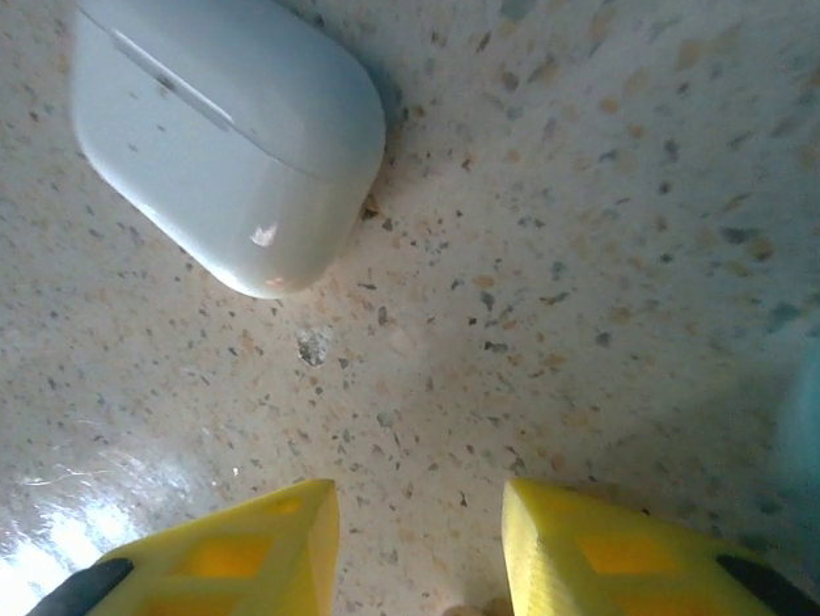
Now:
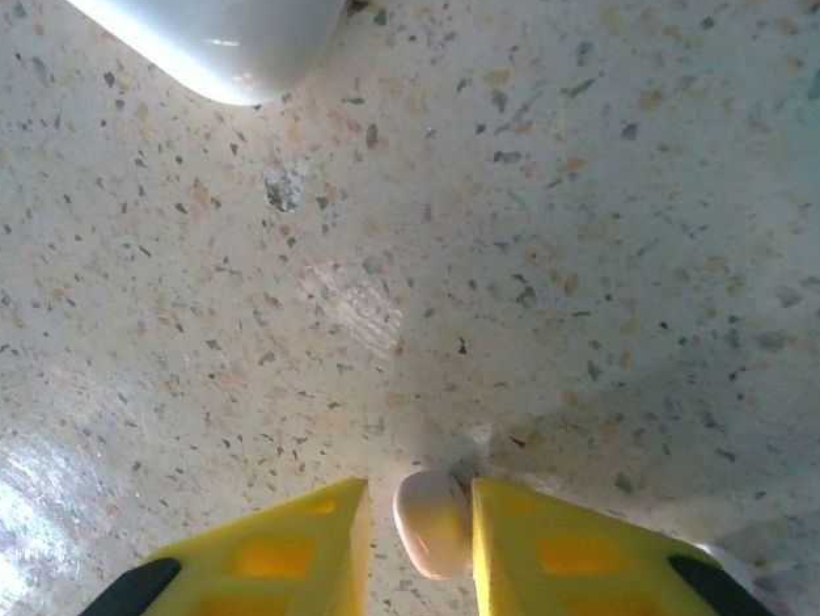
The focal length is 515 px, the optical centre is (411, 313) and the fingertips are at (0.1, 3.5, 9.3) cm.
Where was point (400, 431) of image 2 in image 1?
[411, 564]
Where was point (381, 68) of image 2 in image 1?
[389, 264]
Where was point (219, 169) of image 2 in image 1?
[262, 325]
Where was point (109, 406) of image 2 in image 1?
[174, 498]
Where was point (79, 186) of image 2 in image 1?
[158, 323]
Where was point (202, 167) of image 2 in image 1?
[249, 321]
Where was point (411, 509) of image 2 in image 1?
out of view
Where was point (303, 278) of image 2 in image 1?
[328, 421]
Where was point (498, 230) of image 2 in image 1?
[490, 406]
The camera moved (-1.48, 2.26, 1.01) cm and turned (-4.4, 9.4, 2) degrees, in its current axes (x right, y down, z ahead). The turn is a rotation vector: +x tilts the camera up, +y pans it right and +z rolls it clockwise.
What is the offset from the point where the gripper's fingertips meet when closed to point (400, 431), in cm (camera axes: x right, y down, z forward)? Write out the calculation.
Match in image 1: (411, 564)
Lens distortion: small
Corrected for the turn = (411, 564) rotated by (4.4, -9.4, -2) degrees = (335, 521)
Parallax in y = 521 − 431 = 90 px
Pixels from centre = 521 − 313 = 208 px
Depth = (focal length × move down − pixels from centre × move ahead) / parallax = (515 × 2.26 − 208 × 1.01) / 90 = (1163.9 − 210.08) / 90 = 953.82 / 90 = 10.6 cm
Right of the camera = (x − centre x) × depth / focal length = (400 − 411) × 10.6 / 515 = -0.2 cm
Down from the camera = (y − centre y) × depth / focal length = (431 − 313) × 10.6 / 515 = 2.4 cm
From the fingertips = (right, down, depth) − fingertips = (-0.2, 2.4, 10.6) − (0.1, 3.5, 9.3) = (-0.3, -1.1, 1.3) cm
Between the fingers? no
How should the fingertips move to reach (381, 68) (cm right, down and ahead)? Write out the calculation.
Match in image 1: (389, 264)
Lens distortion: small
Corrected for the turn = (389, 264) rotated by (4.4, -9.4, -2) degrees = (300, 224)
Parallax in y = 224 − 68 = 156 px
Pixels from centre = 224 − 313 = -89 px
Depth = (focal length × move down − pixels from centre × move ahead) / parallax = (515 × 2.26 − (-89) × 1.01) / 156 = (1163.9 − (-89.89)) / 156 = 1253.79 / 156 = 8.0 cm
Right of the camera = (x − centre x) × depth / focal length = (381 − 411) × 8.0 / 515 = -0.5 cm
Down from the camera = (y − centre y) × depth / focal length = (68 − 313) × 8.0 / 515 = -3.8 cm
From the fingertips = (right, down, depth) − fingertips = (-0.5, -3.8, 8.0) − (0.1, 3.5, 9.3) = (-0.6, -7.3, -1.3) cm
Between the fingers? no
